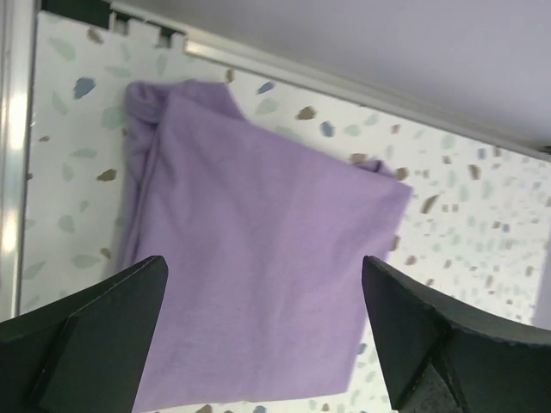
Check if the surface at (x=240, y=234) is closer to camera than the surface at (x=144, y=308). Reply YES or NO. NO.
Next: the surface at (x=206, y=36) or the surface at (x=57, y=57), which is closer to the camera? The surface at (x=57, y=57).
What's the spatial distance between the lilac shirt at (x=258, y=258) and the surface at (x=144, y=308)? Around 144 mm.
